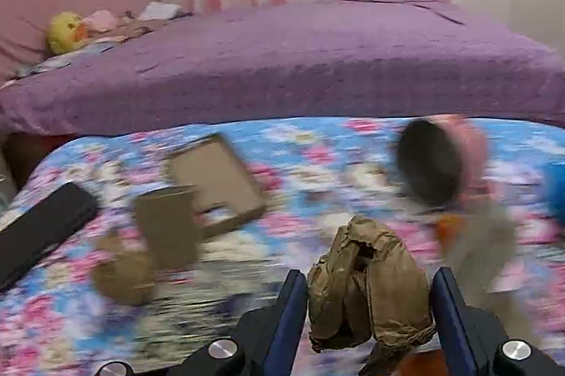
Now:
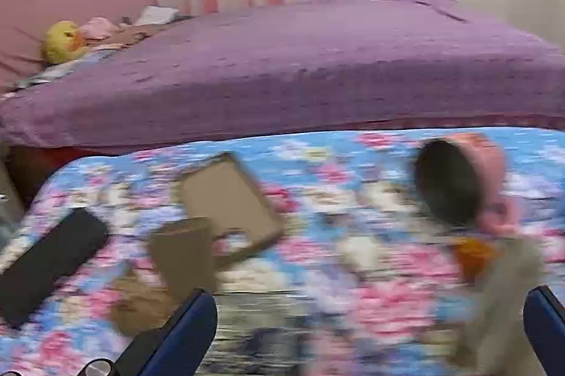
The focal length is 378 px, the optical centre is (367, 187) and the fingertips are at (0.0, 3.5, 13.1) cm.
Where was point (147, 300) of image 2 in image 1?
[129, 264]
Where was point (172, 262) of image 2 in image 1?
[155, 229]
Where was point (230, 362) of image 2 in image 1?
[202, 324]
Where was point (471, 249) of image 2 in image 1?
[445, 224]
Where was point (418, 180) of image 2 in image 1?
[400, 161]
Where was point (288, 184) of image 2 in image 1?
[275, 164]
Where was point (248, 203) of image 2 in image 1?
[234, 180]
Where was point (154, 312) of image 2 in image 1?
[134, 275]
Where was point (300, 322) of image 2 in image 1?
[273, 287]
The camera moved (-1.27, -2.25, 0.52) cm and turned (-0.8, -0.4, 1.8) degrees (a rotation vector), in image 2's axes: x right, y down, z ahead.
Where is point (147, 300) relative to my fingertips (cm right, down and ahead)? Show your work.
In image 1: (129, 264)
Lens distortion: too large to triangulate
Depth ≈ 20.1 cm
Right of the camera ≈ -13.9 cm
Down from the camera ≈ 7.2 cm
Offset = (right, down, depth) - fingertips = (-13.9, 7.2, 20.1) - (0.0, 3.5, 13.1) = (-13.9, 3.7, 7.0) cm
Between the fingers? no
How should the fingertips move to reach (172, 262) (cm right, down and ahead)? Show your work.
In image 1: (155, 229)
Lens distortion: too large to triangulate
Depth ≈ 22.9 cm
Right of the camera ≈ -13.3 cm
Down from the camera ≈ 5.1 cm
Offset = (right, down, depth) - fingertips = (-13.3, 5.1, 22.9) - (0.0, 3.5, 13.1) = (-13.3, 1.6, 9.8) cm
Between the fingers? no
